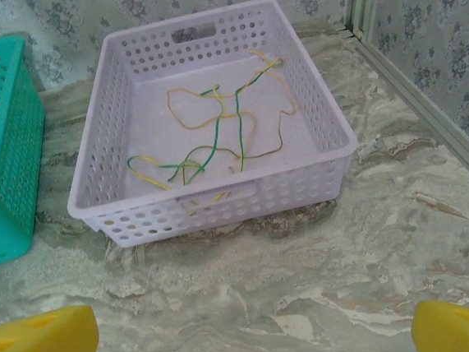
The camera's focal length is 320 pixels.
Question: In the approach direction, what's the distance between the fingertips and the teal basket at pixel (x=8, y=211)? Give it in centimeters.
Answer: The teal basket at pixel (x=8, y=211): 20.6 cm.

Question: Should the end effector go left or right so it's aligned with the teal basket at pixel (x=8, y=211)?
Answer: Confirmed: left.

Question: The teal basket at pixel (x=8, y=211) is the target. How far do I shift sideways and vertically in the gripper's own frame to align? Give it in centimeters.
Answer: It's 23.7 cm left and 7.3 cm down in the gripper's frame.

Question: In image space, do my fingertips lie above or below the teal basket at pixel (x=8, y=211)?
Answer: In the photo, the fingertips are below the teal basket at pixel (x=8, y=211).

